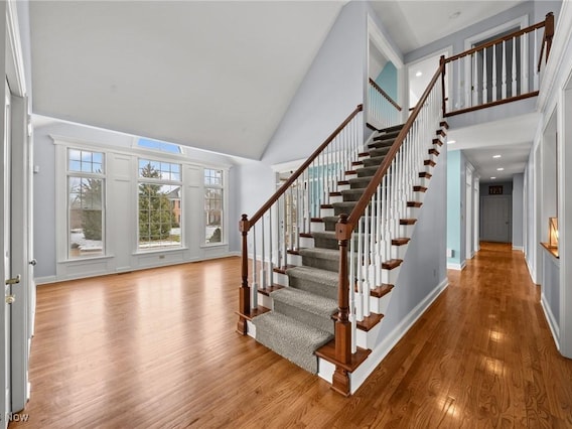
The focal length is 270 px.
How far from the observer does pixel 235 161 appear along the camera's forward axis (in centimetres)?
724

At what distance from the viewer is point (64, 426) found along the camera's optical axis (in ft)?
5.20

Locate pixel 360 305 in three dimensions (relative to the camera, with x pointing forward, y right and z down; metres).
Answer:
(1.99, 0.56, 0.69)

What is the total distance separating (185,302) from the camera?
363cm

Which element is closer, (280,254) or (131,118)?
(280,254)

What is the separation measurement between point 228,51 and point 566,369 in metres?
5.34

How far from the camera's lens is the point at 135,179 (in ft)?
18.8

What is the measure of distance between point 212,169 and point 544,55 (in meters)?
6.45

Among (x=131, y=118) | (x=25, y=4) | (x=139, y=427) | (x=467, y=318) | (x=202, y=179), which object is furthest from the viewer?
(x=202, y=179)

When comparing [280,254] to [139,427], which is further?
[280,254]

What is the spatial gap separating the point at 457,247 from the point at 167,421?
5678 mm

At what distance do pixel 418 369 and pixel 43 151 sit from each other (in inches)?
246

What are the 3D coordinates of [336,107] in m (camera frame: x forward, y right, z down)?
(4.69, 0.91, -1.90)

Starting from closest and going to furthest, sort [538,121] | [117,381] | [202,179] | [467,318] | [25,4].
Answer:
[117,381], [25,4], [467,318], [538,121], [202,179]

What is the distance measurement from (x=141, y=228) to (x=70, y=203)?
128cm

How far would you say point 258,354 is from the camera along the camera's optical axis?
230 centimetres

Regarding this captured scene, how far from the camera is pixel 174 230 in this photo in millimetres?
6393

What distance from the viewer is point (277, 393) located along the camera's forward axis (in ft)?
5.95

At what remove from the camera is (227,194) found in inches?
289

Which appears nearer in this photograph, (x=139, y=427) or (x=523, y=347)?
(x=139, y=427)

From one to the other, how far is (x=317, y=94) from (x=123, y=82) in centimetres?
316

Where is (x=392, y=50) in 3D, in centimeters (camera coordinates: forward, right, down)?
(530, 216, -331)

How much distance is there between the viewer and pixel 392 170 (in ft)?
8.02
